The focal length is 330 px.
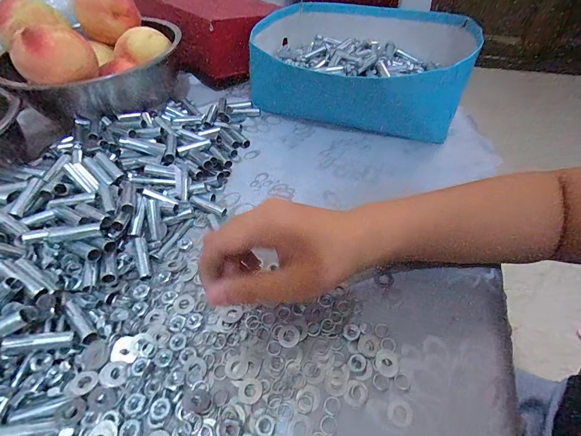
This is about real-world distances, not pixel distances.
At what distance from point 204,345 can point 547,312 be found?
1125 mm

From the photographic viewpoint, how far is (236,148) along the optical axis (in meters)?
0.42

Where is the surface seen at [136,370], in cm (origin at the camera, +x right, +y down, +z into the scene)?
(-10.9, 10.8, 24.2)

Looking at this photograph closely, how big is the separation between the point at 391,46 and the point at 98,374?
1.891ft

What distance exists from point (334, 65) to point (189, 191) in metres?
0.24

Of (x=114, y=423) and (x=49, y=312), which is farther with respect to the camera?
(x=49, y=312)

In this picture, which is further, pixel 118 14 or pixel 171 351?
pixel 118 14

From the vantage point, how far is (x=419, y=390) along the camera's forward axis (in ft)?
0.73

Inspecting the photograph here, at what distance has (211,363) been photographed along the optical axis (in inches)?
9.73

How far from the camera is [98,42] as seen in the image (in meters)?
0.48

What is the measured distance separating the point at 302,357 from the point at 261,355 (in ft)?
0.10

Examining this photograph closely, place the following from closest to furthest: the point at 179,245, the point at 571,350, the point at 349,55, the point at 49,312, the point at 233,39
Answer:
the point at 49,312 → the point at 179,245 → the point at 349,55 → the point at 233,39 → the point at 571,350

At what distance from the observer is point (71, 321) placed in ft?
0.86

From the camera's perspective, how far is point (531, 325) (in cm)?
97.4

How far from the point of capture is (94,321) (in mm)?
270

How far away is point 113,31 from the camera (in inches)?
18.30

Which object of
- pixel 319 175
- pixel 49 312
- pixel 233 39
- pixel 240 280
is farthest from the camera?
pixel 233 39

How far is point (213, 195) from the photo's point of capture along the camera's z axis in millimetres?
362

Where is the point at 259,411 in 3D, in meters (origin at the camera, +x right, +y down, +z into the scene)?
(-0.020, 0.129, 0.223)

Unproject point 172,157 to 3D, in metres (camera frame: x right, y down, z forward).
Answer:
(-0.132, -0.068, 0.375)

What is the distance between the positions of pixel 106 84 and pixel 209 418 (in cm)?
40.2

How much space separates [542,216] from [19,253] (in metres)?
0.44

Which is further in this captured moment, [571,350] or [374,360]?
[571,350]
